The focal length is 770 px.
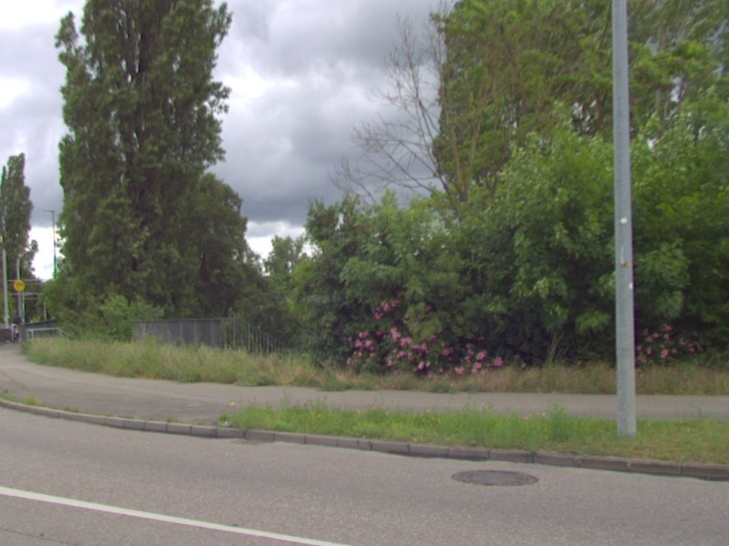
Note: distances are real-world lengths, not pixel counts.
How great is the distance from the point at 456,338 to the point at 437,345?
1.42ft

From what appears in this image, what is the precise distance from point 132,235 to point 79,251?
248cm

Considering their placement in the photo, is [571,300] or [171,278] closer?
[571,300]

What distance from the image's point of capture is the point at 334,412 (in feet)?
38.7

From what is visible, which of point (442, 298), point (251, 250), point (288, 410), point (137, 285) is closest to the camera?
point (288, 410)

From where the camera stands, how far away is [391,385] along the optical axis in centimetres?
1584

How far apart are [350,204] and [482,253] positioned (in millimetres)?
3711

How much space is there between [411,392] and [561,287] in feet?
11.1

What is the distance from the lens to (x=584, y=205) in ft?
50.5

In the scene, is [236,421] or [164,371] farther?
[164,371]

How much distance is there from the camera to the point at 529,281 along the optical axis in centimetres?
1590

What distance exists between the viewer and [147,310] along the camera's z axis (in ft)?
91.2

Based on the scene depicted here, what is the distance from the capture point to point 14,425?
12.0 metres

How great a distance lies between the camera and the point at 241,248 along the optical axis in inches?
1614

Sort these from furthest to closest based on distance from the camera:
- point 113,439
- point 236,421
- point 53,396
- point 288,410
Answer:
point 53,396, point 288,410, point 236,421, point 113,439

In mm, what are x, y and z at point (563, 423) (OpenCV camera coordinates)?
(2366, 1775, 9525)

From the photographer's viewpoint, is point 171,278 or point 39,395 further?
point 171,278

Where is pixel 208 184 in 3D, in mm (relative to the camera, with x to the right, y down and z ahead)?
(-7071, -3898, 34693)

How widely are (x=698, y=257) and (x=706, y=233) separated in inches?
51.9

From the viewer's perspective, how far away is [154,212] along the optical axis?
105 feet

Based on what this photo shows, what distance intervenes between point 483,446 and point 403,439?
1.07 metres

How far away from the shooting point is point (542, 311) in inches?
635

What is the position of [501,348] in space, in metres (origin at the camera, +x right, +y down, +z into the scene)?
(2.84, 1.56, 16.52)
